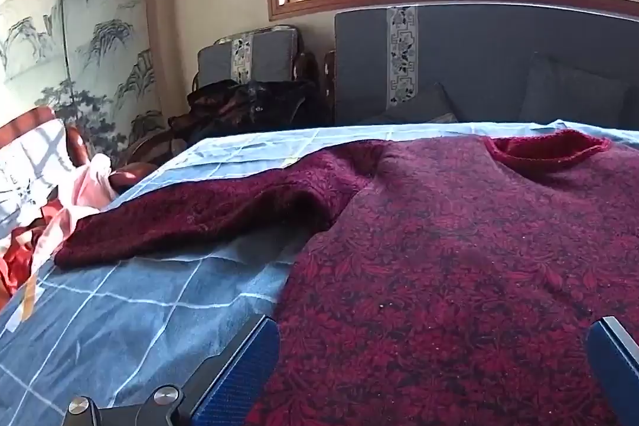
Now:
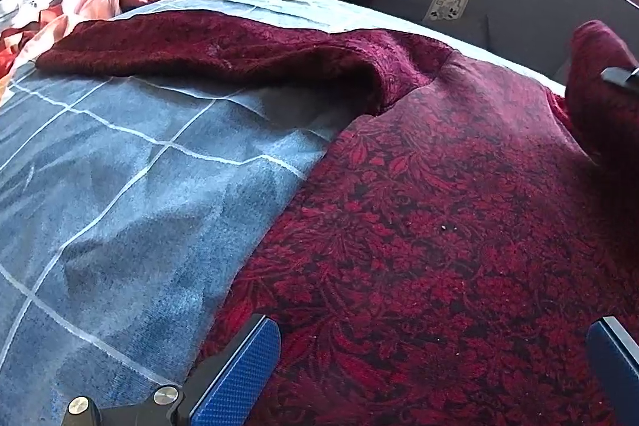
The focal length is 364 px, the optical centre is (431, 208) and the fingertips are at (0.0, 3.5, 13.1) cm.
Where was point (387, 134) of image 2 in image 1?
[332, 245]
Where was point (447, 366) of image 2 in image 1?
[387, 413]
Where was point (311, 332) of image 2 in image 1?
[285, 408]
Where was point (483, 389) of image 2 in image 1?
[420, 425]
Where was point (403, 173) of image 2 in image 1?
[347, 273]
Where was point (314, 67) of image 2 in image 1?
[268, 208]
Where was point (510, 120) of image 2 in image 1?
[442, 188]
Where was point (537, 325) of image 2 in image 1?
[471, 361]
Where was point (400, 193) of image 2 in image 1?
[345, 290]
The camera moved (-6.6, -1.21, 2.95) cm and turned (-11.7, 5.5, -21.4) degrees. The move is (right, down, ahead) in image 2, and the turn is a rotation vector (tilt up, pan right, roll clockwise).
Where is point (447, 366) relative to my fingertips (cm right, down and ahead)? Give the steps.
In image 1: (387, 413)
Lens distortion: too large to triangulate
Estimated depth ~ 12.4 cm
Right of the camera ~ 0.6 cm
Down from the camera ~ 5.8 cm
Offset = (right, down, depth) - fingertips = (0.6, 5.8, 12.4) - (0.0, 3.5, 13.1) = (0.6, 2.3, -0.7) cm
Between the fingers? no
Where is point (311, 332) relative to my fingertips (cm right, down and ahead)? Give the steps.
In image 1: (285, 408)
Lens distortion: too large to triangulate
Estimated depth ~ 12.0 cm
Right of the camera ~ -4.3 cm
Down from the camera ~ 4.4 cm
Offset = (right, down, depth) - fingertips = (-4.3, 4.4, 12.0) - (0.0, 3.5, 13.1) = (-4.3, 0.9, -1.1) cm
Between the fingers? maybe
